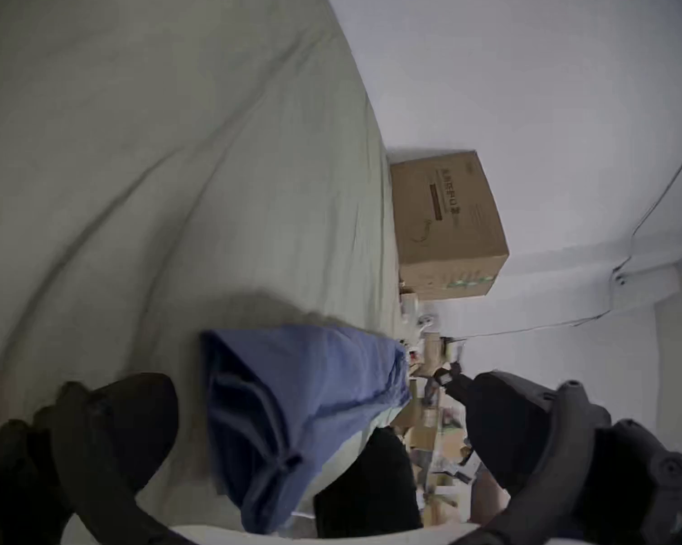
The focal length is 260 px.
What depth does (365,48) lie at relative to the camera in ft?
2.334

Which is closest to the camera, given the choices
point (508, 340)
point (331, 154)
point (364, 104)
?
point (331, 154)

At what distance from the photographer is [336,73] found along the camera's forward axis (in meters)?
0.430

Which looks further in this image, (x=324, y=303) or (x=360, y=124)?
(x=360, y=124)

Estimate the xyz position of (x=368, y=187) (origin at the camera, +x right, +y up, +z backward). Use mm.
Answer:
(64, 196, -569)

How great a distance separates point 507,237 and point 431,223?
1.199 m

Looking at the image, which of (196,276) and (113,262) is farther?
(196,276)

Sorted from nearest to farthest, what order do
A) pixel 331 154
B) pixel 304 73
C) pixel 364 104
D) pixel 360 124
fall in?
1. pixel 304 73
2. pixel 331 154
3. pixel 360 124
4. pixel 364 104

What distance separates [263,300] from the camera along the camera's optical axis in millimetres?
167

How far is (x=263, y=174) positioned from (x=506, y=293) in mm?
3074

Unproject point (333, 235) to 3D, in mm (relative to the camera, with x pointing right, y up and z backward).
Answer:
(-9, 45, -313)

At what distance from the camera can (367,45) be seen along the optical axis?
27.42 inches

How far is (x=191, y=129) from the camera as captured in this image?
10.8 cm

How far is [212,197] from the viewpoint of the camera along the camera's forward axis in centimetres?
12.6

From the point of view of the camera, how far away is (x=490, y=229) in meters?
0.996

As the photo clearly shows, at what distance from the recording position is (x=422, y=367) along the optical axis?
1791 millimetres

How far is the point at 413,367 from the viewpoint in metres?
1.556

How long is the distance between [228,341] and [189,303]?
2.6 centimetres

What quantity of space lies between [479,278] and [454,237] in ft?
0.916

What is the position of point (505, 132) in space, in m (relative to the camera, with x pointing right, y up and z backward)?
(0.842, 0.681, -1.004)

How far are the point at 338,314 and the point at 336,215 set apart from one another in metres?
0.128

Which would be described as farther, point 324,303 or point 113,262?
point 324,303

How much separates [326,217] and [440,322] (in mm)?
1568
